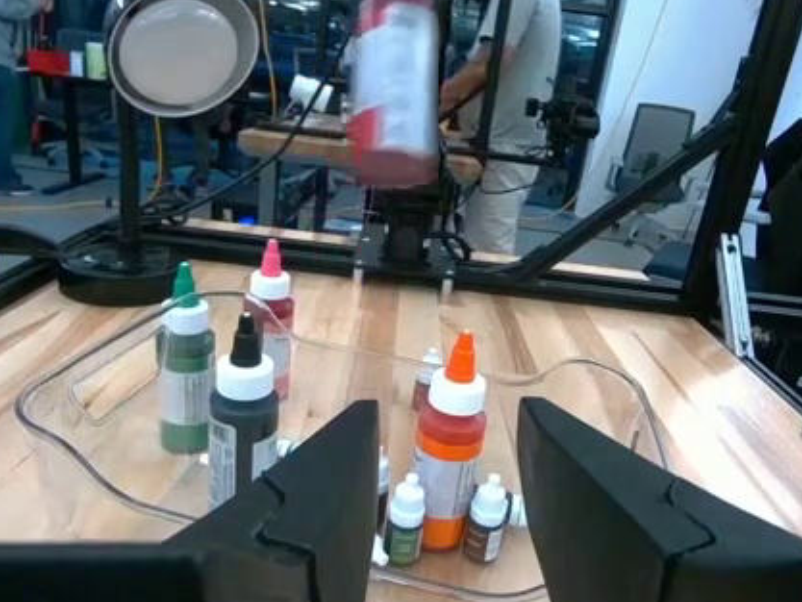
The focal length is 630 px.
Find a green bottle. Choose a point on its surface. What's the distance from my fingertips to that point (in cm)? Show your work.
Where the fingertips would meet: at (455, 431), depth ~ 11.0 cm
Green bottle: at (185, 337), depth ~ 36.6 cm
Forward = object depth - fingertip depth = 36.6 - 11.0 = 25.6 cm
Right of the fingertips ~ -13.5 cm
Down from the fingertips ~ -1.0 cm
Straight-line distance = sqrt(forward**2 + right**2 + down**2) = sqrt(25.6**2 + (-13.5)**2 + (-1.0)**2) = 29.0 cm
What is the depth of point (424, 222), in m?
0.74
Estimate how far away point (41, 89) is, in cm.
409.3
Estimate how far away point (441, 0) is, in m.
0.28
